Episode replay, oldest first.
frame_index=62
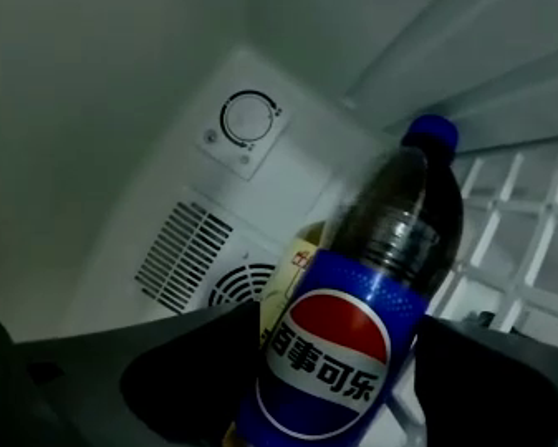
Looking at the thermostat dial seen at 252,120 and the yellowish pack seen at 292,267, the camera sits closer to the yellowish pack.
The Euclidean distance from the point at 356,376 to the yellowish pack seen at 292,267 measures 3.7 in.
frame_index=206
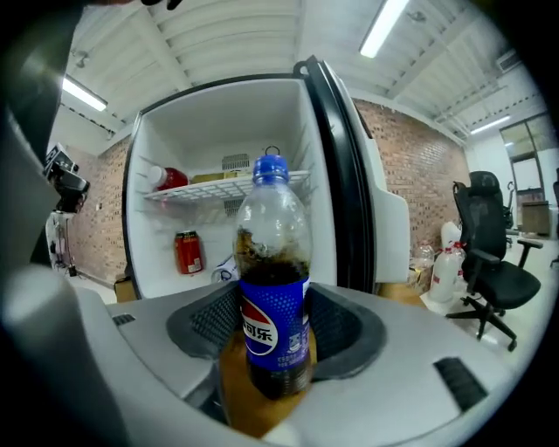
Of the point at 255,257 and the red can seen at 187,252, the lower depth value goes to the point at 255,257.
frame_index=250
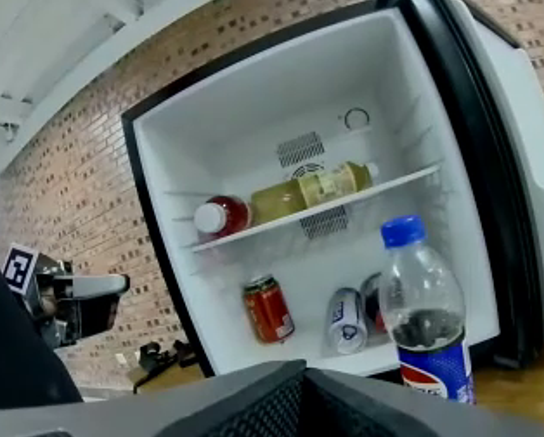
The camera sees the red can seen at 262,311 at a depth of 17.8 in.
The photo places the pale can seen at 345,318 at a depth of 13.7 in.
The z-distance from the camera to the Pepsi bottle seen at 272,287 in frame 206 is 3.0 in.
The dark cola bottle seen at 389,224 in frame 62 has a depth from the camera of 3.1 in.
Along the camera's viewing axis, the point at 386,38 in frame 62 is 4.0 in out.
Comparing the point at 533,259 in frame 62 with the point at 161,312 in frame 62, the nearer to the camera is the point at 533,259 in frame 62.
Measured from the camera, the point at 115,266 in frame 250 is 69.5 in away.
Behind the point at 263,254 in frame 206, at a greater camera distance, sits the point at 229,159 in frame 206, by 12.7 in.
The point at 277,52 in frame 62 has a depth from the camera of 7.1 in.
